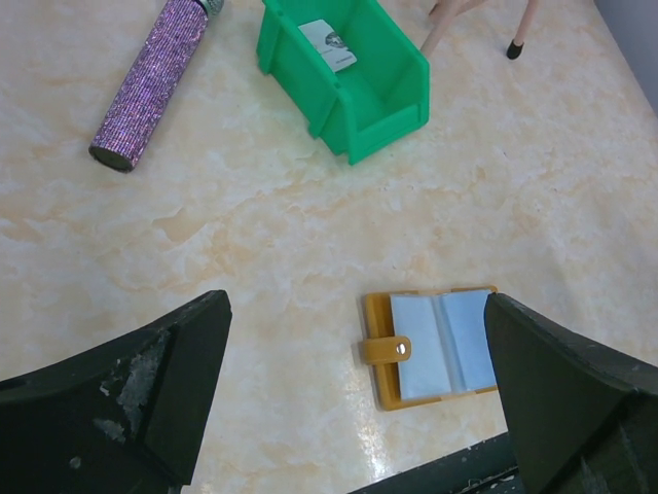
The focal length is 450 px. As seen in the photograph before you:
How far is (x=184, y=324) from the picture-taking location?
0.374 ft

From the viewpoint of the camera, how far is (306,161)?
455mm

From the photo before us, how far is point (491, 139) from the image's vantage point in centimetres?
55.8

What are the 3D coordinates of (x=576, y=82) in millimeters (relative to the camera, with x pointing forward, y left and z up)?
(672, -389, 258)

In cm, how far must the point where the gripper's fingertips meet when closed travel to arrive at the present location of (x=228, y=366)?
23.9

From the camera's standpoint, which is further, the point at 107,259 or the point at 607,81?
the point at 607,81

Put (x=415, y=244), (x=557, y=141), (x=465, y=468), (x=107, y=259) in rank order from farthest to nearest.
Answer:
1. (x=557, y=141)
2. (x=415, y=244)
3. (x=465, y=468)
4. (x=107, y=259)

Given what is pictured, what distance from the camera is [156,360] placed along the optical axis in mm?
99

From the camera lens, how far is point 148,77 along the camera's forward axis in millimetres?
390

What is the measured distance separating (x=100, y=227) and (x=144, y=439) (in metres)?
0.316

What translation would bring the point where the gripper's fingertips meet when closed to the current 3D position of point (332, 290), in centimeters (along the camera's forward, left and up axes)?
(26.1, 0.5, -2.1)

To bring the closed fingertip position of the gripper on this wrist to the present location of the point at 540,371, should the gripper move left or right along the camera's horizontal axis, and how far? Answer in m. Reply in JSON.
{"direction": "right", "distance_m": 0.040}

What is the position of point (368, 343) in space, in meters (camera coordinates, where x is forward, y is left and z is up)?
(0.383, -0.035, -0.083)

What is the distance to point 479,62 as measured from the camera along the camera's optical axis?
612 mm

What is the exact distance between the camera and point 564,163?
1.929 ft

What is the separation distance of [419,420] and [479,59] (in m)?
0.494

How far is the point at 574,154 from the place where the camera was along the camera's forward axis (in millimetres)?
602

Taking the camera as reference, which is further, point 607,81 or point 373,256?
point 607,81

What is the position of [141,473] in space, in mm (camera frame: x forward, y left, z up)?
(92, 38, -46)

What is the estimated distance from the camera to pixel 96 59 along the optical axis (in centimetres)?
42.3

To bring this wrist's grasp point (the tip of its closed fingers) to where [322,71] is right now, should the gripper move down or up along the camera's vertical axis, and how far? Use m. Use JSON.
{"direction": "up", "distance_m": 0.178}

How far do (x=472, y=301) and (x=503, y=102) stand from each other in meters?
0.308

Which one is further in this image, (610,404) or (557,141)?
(557,141)

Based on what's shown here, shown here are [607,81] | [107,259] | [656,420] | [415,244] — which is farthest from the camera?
[607,81]

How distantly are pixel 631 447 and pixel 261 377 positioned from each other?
12.66 inches

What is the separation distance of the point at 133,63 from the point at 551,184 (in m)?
0.505

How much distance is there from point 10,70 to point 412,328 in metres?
0.417
